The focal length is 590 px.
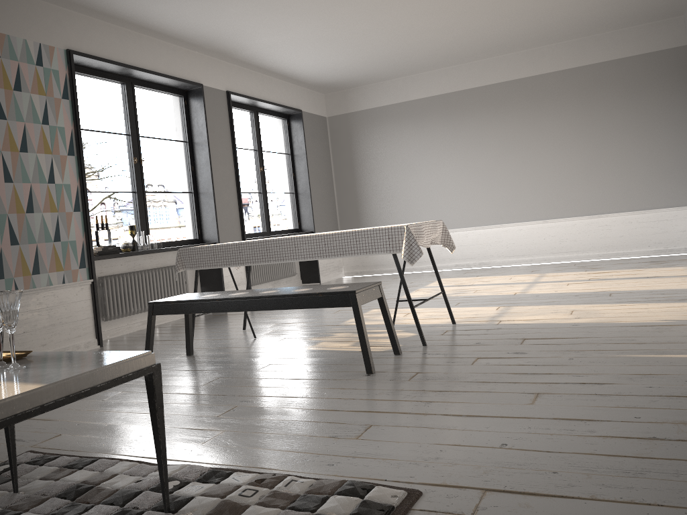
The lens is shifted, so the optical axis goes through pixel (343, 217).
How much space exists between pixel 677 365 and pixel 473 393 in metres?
0.99

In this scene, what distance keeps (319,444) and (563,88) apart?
715 centimetres

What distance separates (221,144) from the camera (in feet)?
23.3

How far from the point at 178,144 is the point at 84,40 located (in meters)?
1.82

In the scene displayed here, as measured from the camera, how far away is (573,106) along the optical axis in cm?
809

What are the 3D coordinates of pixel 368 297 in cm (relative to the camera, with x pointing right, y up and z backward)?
(15, -47, -344)

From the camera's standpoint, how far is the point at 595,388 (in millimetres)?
2572

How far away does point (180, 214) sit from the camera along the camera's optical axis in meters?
51.9

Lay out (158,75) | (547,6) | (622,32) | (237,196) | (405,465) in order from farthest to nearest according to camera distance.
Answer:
(622,32) > (237,196) > (547,6) > (158,75) > (405,465)

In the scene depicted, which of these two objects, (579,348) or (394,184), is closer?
(579,348)

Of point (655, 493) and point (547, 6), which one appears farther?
point (547, 6)

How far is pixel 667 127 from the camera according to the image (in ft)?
25.0

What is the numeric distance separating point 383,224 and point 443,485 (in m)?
7.59

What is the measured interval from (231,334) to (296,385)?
6.66 ft

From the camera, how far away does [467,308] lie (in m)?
5.09

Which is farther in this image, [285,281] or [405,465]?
[285,281]

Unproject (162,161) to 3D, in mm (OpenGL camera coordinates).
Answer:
(-15443, 4741, -50511)

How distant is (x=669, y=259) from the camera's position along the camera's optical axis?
23.4 ft

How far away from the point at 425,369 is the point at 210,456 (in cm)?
134

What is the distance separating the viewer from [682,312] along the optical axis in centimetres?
397

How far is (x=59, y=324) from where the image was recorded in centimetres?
486

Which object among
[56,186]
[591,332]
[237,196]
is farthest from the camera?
[237,196]

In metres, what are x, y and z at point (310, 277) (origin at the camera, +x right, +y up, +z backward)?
(-0.50, -0.91, -8.91)
